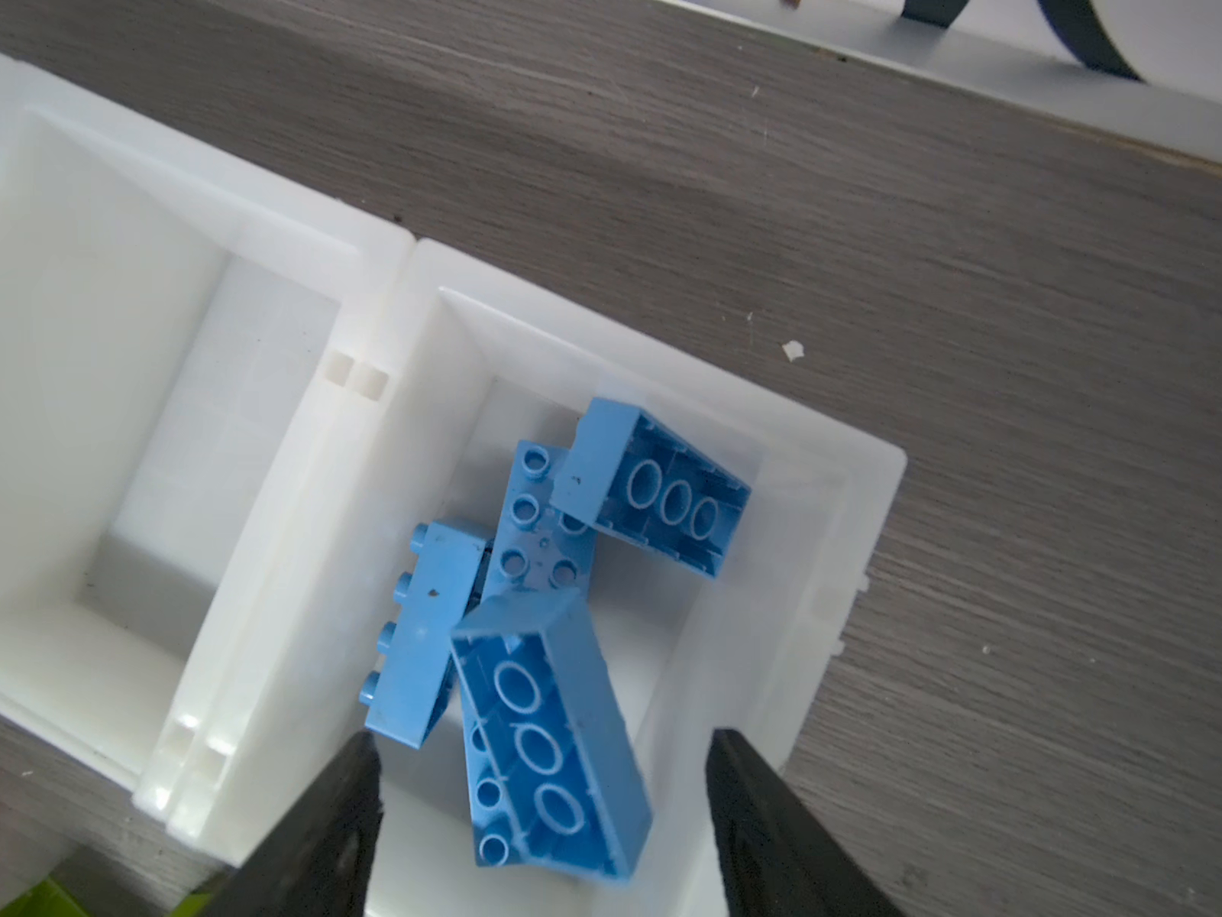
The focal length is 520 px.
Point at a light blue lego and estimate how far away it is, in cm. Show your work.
Position in the image: (551, 759)
Edges: (467, 748), (625, 729)
Apparent size = √((625 - 467)² + (748 - 729)²) = 159 px
Real size ≈ 4.1 cm
Depth = focal length · real size / apparent size = 520 · 4.1 / 159 = 13.4 cm
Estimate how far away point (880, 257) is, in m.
0.195
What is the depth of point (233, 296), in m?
0.209
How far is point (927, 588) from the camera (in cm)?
18.4
